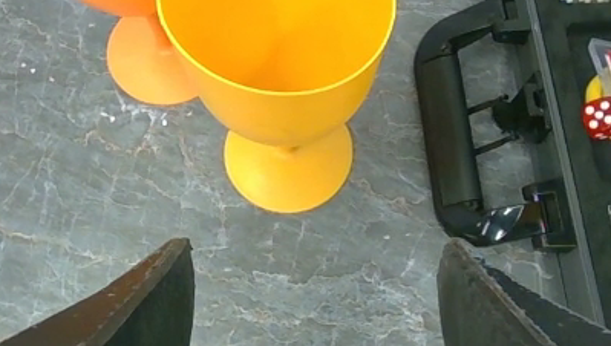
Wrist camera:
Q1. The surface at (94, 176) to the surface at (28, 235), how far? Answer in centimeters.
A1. 4.8 centimeters

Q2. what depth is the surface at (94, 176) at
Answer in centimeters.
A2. 38.5 centimeters

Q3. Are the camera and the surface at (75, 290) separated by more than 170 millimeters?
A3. Yes

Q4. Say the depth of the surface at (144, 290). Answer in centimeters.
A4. 10.9 centimeters

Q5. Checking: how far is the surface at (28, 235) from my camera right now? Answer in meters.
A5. 0.374 meters

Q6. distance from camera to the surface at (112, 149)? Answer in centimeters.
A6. 39.0 centimeters

